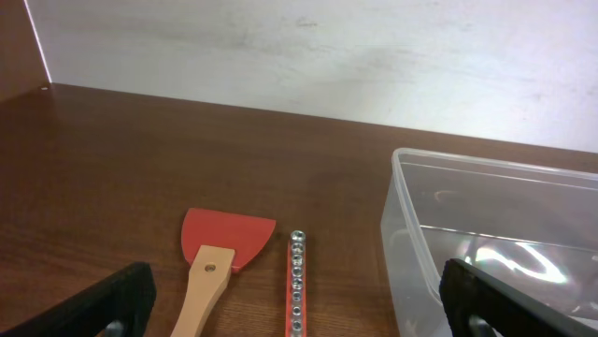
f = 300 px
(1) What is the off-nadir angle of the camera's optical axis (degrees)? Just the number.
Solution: 57
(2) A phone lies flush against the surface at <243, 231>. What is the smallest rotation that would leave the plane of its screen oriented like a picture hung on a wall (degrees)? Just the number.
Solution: 89
